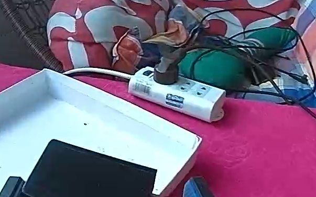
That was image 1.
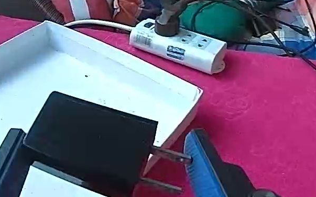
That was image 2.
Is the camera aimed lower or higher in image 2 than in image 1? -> Lower.
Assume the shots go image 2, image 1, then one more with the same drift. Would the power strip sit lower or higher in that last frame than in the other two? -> Lower.
